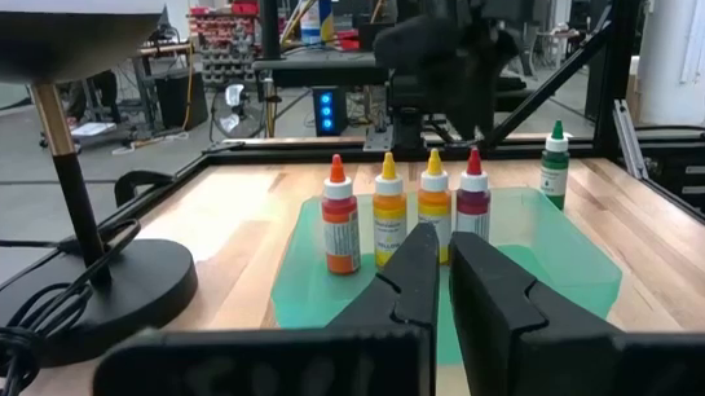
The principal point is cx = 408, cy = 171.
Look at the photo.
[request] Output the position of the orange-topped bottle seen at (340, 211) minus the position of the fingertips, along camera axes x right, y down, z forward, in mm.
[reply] (-78, 21, 312)
